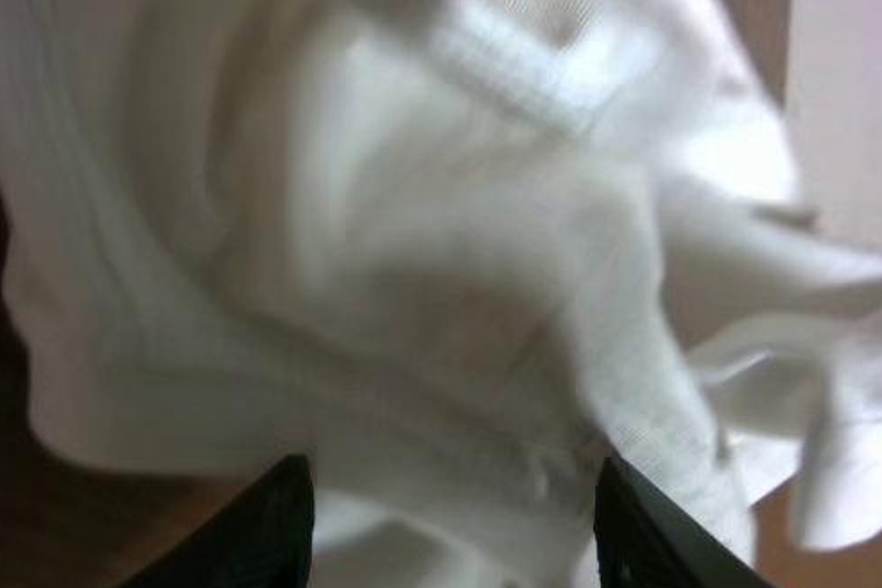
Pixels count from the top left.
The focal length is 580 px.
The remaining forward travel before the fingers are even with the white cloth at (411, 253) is 0.011 m.
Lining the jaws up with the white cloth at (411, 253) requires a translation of 0.007 m left and 0.039 m up.
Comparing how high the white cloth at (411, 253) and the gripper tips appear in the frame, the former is higher.
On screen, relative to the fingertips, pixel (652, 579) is lower.
